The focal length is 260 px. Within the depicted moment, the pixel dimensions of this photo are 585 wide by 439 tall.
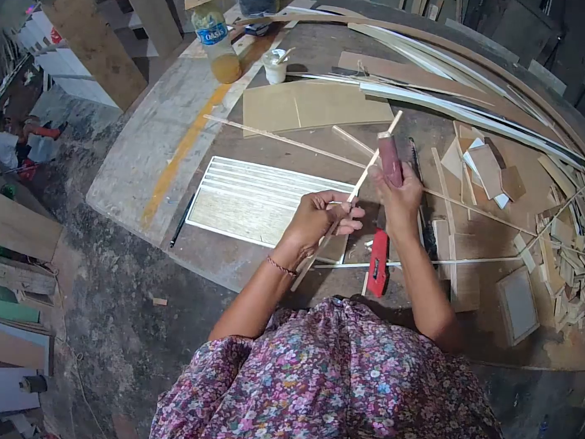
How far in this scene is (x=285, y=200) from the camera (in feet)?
1.731

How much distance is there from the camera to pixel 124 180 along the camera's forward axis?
0.665 m

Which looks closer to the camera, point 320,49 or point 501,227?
point 501,227

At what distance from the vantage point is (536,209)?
481 mm

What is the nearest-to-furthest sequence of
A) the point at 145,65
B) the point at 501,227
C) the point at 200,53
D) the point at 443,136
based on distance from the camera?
the point at 501,227
the point at 443,136
the point at 200,53
the point at 145,65

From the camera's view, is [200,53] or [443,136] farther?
[200,53]

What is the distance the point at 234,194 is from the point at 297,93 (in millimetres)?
307

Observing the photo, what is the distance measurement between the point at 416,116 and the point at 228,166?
507 millimetres

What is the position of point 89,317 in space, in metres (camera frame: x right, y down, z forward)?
(-1.628, 0.778, 1.457)

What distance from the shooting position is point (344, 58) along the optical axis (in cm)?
64.0

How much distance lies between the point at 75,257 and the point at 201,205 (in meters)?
2.083

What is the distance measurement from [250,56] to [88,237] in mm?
1950

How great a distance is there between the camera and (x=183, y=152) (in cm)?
66.1

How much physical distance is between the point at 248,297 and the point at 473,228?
491mm

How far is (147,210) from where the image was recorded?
0.621 metres

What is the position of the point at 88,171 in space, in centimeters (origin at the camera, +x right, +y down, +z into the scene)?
(-202.2, -46.8, 190.8)

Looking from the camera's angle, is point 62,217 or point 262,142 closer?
point 262,142

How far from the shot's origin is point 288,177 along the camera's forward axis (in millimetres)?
546

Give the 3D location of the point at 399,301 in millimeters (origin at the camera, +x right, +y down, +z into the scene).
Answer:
(209, 160, 451)

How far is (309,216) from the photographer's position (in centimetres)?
33.1

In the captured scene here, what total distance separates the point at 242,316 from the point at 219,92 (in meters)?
0.690

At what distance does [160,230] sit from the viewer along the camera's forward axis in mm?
593

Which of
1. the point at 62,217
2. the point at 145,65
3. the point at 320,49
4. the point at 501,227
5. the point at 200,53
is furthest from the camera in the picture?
the point at 145,65
